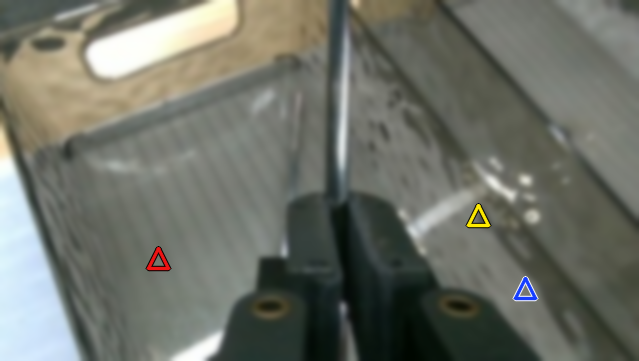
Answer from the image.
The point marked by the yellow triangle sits 192 mm from the camera.
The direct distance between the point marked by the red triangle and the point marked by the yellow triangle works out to 150 mm.
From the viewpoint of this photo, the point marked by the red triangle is 228 mm away.
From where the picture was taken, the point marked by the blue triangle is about 183 mm away.
